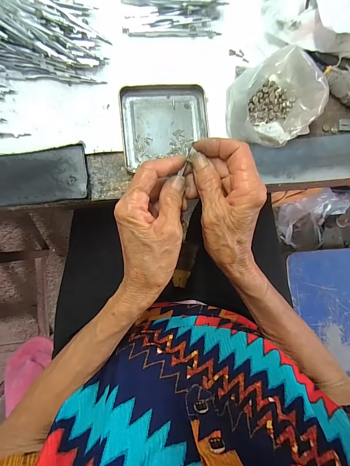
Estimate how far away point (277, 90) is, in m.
0.270
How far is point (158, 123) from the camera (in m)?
0.305
